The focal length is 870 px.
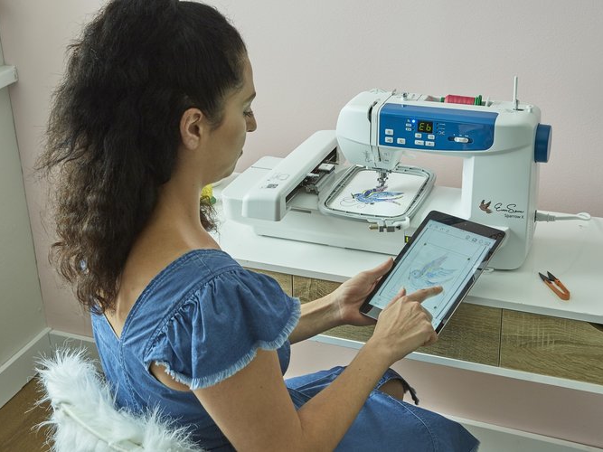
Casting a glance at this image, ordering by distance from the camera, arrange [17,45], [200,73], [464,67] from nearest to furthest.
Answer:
[200,73]
[464,67]
[17,45]

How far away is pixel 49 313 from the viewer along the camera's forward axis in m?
2.65

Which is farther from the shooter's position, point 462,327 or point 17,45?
point 17,45

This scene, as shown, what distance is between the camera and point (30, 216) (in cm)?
251

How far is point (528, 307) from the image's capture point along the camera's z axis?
1.51 metres

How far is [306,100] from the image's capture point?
2.09m

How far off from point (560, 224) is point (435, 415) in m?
0.55

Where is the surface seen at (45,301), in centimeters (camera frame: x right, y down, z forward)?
(-77, 23, 263)

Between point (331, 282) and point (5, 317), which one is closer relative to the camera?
point (331, 282)

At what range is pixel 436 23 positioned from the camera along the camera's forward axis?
1.90m

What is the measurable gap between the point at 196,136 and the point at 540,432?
1458 mm

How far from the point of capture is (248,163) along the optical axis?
2198 millimetres

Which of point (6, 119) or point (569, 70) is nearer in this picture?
point (569, 70)

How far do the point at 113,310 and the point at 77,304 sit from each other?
1.40 meters

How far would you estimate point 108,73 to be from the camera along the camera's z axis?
1.10 metres

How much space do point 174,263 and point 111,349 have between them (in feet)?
0.67

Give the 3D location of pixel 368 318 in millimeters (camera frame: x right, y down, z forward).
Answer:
(118, 164, 1530)

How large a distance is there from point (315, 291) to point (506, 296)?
0.36 m

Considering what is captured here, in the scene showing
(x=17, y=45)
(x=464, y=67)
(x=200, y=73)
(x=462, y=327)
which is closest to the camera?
(x=200, y=73)

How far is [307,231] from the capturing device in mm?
1715

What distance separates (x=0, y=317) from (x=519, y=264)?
151cm

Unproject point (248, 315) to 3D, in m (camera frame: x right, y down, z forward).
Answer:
(-0.07, 0.12, 1.12)

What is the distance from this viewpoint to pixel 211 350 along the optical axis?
1.07 m
